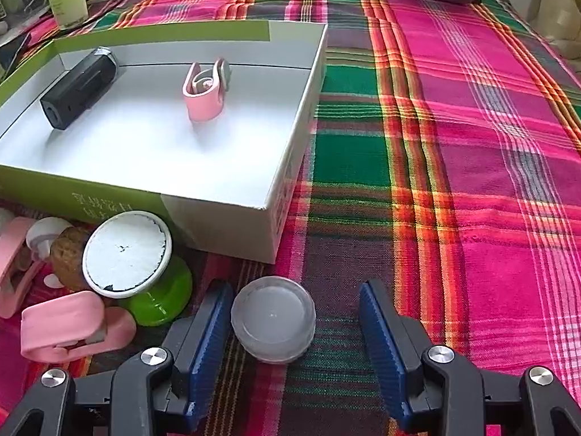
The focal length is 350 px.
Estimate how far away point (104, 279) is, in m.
0.099
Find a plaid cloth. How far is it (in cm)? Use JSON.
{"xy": [463, 175], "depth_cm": 16.2}
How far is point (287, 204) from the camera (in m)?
0.143
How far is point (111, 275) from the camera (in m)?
0.100
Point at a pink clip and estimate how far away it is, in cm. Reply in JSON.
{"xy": [67, 329], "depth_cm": 9.5}
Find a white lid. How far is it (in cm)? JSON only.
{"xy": [274, 316], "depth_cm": 10.6}
